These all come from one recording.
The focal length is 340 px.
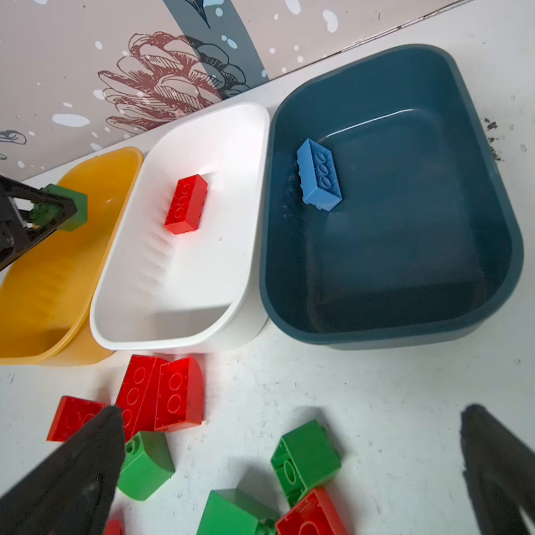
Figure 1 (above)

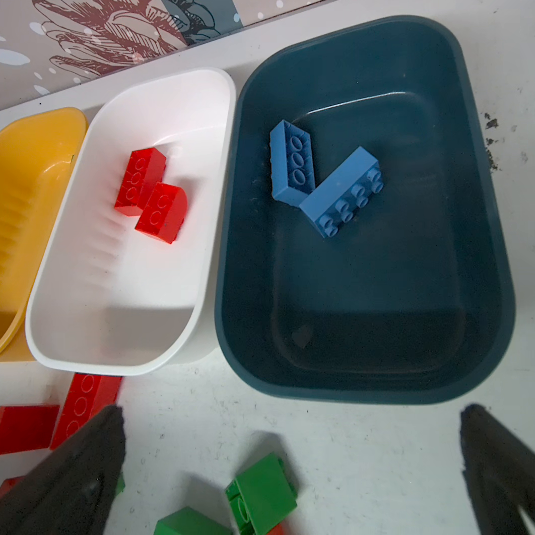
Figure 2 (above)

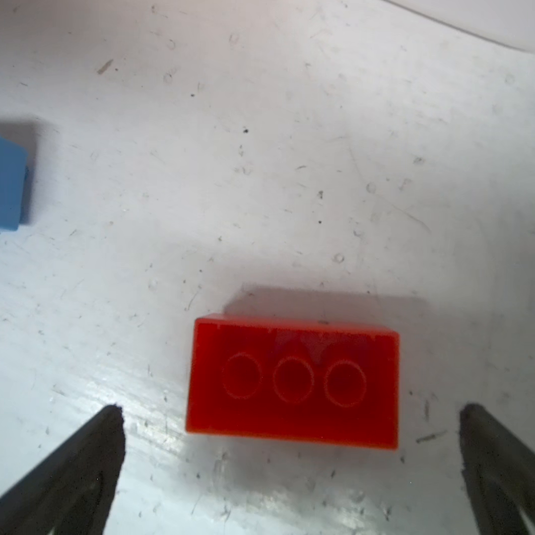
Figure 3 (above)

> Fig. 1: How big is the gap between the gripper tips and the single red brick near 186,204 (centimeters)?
32.7
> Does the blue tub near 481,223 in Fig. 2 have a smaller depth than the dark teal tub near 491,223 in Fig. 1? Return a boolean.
True
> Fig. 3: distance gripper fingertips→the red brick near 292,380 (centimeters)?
1.2
